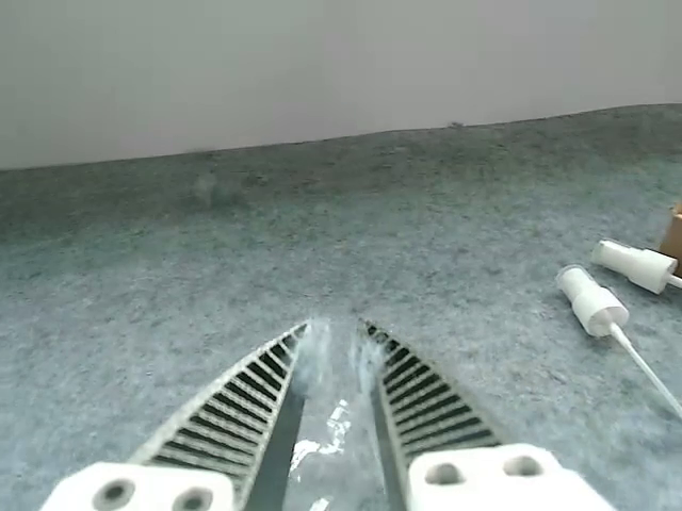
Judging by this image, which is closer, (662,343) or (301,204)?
(662,343)

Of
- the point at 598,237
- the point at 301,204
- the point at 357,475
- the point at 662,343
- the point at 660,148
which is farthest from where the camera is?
the point at 660,148

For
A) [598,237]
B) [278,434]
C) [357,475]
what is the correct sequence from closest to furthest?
[278,434], [357,475], [598,237]

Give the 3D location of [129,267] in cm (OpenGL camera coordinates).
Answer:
(-14.3, -1.0, -32.7)

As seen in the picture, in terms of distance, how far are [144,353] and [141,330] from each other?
0.75 inches

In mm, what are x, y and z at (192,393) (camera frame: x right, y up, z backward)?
(-75, -71, -245)

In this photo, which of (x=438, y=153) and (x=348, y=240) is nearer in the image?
(x=348, y=240)

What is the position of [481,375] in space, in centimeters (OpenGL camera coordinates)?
(7.3, -6.3, -24.9)

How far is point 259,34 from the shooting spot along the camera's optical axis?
399 mm

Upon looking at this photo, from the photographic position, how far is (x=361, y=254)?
329 mm

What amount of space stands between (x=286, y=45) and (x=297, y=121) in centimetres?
6.8

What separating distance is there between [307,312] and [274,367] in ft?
0.566

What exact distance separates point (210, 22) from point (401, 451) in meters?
0.389

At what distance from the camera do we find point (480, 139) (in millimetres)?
459

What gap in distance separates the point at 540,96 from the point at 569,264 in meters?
0.237

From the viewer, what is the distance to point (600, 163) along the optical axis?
0.417 meters

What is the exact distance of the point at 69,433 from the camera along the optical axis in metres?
0.229

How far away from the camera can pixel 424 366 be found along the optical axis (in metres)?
0.109

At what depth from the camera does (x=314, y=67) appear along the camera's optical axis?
16.69 inches

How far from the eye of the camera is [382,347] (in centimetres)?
11.8

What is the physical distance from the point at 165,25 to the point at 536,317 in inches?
13.74

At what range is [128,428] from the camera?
23.1cm

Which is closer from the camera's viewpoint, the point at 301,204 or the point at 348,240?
the point at 348,240
